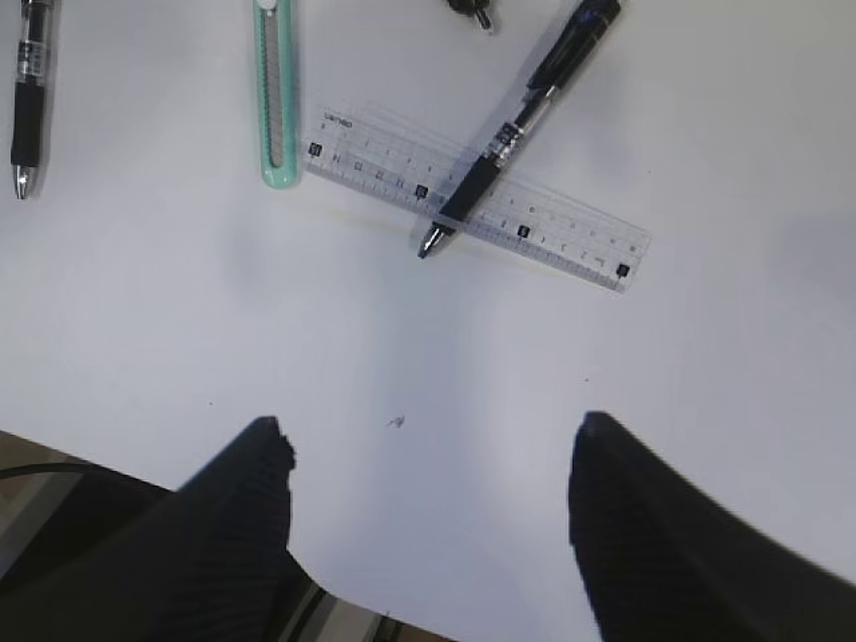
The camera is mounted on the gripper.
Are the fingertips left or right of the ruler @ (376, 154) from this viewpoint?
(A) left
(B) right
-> (B) right
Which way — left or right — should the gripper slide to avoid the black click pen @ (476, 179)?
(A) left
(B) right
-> (A) left
